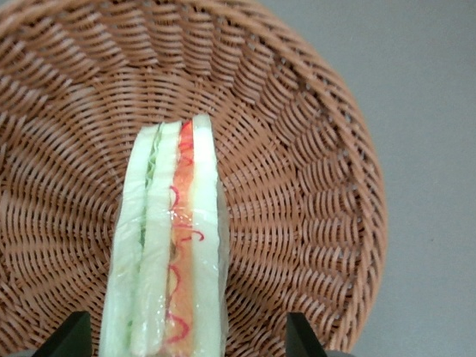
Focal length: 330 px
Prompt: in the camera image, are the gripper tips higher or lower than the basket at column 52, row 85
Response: lower

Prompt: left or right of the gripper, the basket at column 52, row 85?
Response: left

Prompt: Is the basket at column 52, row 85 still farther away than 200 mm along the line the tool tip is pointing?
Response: no

